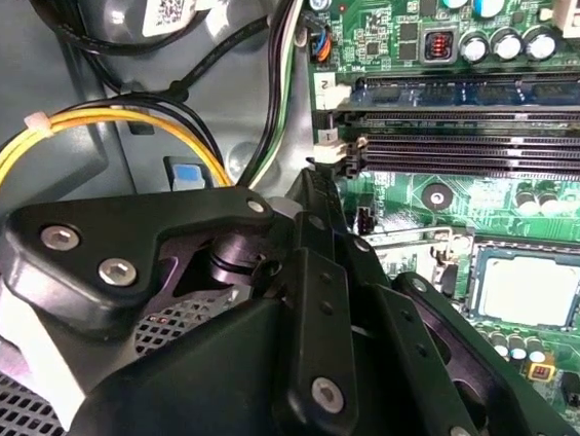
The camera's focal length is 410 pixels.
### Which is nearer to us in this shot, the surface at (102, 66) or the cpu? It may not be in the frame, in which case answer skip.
I'd say the cpu.

